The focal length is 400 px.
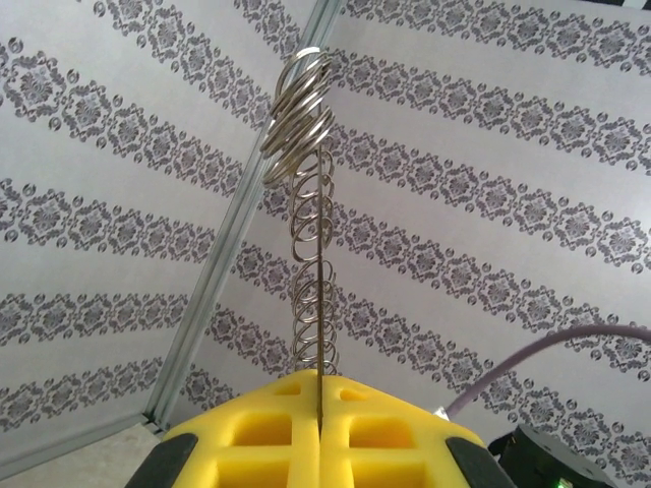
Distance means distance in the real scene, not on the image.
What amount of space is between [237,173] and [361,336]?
1.232ft

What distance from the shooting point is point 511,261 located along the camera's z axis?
61.4cm

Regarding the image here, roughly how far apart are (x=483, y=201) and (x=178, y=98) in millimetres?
489

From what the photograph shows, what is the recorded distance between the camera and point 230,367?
2.535 feet

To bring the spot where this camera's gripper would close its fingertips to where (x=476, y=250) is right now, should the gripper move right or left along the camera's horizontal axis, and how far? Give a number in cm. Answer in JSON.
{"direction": "right", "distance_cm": 25.0}

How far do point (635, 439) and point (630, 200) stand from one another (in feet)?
1.079

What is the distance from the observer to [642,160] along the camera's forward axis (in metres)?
0.563

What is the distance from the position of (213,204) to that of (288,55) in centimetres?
31.3

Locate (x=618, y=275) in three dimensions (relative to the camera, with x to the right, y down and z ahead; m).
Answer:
(0.426, 0.039, 0.561)

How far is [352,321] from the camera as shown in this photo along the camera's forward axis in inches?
27.40

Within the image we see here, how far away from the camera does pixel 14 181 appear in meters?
0.428

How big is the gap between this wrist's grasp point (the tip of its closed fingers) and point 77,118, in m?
0.496

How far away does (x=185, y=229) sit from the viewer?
0.691m

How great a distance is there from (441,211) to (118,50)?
51.0cm

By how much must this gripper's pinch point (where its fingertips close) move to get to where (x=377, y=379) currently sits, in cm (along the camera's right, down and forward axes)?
(9.9, 18.8, 57.7)

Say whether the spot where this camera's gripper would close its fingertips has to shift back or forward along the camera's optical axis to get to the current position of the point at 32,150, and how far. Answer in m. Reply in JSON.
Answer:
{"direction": "forward", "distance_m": 0.338}

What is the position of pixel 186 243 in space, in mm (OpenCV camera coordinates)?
(-234, -7, 708)

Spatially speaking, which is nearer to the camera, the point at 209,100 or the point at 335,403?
the point at 335,403

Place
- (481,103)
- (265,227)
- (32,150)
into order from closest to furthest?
(32,150), (481,103), (265,227)

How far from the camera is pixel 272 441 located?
2.90 inches

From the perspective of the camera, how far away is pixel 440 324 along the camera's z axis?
0.643 meters

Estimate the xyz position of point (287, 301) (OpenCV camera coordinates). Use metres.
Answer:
(-0.058, 0.100, 0.745)

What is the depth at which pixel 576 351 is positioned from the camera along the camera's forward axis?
57.2 cm

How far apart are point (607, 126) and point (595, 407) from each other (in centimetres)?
40.5

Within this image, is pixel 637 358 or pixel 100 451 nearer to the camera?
pixel 637 358

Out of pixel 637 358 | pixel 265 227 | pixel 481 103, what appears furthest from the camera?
pixel 265 227
